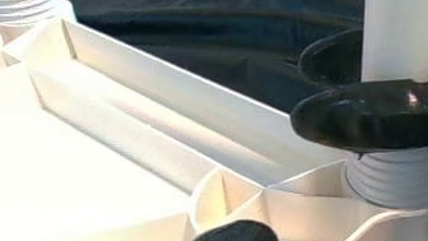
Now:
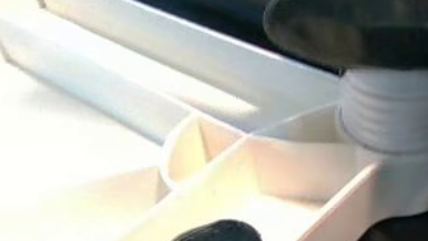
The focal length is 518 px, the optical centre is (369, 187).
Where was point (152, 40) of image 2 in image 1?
[177, 95]
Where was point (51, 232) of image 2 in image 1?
out of view
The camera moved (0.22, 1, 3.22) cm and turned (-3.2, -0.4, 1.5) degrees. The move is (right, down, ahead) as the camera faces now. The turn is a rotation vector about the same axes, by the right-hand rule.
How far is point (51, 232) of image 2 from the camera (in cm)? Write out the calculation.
Match in image 1: out of view, so can't triangulate
Depth by eye ≈ 21.2 cm
